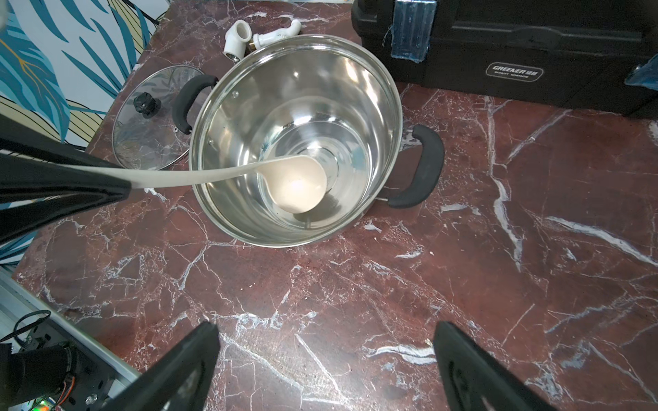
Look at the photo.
**Question:** does the tool need to go right to center on the spoon
(1) No
(2) Yes
**Answer:** 1

**Question:** i need the depth for the spoon
(1) 0.638 m
(2) 0.075 m
(3) 0.312 m
(4) 0.153 m
**Answer:** 3

**Question:** To grab the black handle at (419, 190), do I steer left or right?
(1) left
(2) right
**Answer:** 2

**Question:** In the gripper frame, how far must I translate up or down so I'm aligned with the pot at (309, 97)?
(1) up: 0.063 m
(2) down: 0.063 m
**Answer:** 1

**Question:** how far to the black toolbox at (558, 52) from gripper tips in each direction
(1) left: 0.253 m, up: 0.111 m, forward: 0.230 m
(2) left: 0.253 m, down: 0.111 m, forward: 0.230 m
(3) right: 0.253 m, down: 0.111 m, forward: 0.230 m
(4) right: 0.253 m, up: 0.111 m, forward: 0.230 m
**Answer:** 4

**Question:** Checking alignment with the pot: does the arm go left or right?
(1) left
(2) right
**Answer:** 1

